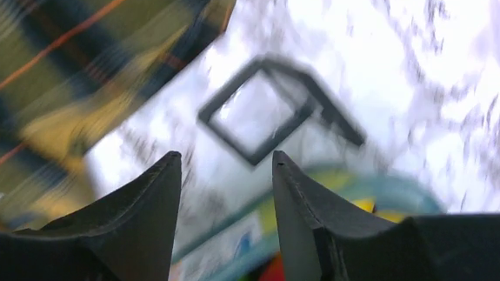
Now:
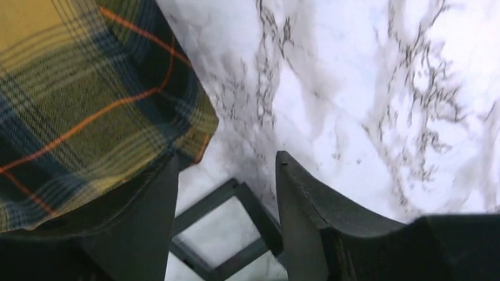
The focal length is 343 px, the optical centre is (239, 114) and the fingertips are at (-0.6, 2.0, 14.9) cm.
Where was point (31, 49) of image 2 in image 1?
out of view
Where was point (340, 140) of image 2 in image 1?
[350, 14]
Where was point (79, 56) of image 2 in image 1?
out of view
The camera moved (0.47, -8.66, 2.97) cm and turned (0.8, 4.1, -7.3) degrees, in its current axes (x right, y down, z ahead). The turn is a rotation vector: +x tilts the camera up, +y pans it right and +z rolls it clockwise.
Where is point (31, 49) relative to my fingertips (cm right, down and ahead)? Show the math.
Same point in image 1: out of view, so can't triangulate
Depth: about 14.9 cm
Right of the camera: about -9.2 cm
Down from the camera: about -2.9 cm
Offset = (right, down, depth) - fingertips = (-9.2, -2.9, 14.9) - (-0.6, 2.0, 14.9) = (-8.6, -4.9, 0.0) cm
Between the fingers? no
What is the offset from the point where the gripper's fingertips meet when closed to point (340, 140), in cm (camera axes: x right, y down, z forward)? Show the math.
Same point in image 1: (350, 14)
Lens distortion: small
Without the rotation = (350, 14) rotated by (-0.8, -4.1, 7.3) degrees = (334, 34)
Shift in y = 34 - 140 = -106 px
Pixels from centre = 34 - 114 = -80 px
Depth = (focal length * move down - pixels from centre * move ahead) / shift = (343 * (-8.66) - (-80) * 2.97) / (-106) = (-2970.38 - (-237.6)) / (-106) = -2732.78 / (-106) = 25.8 cm
Right of the camera = (x - centre x) * depth / focal length = (340 - 239) * 25.8 / 343 = 7.6 cm
Down from the camera = (y - centre y) * depth / focal length = (140 - 114) * 25.8 / 343 = 2.0 cm
Offset = (right, down, depth) - fingertips = (7.6, 2.0, 25.8) - (-0.6, 2.0, 14.9) = (8.2, 0.0, 10.9) cm
Between the fingers? no
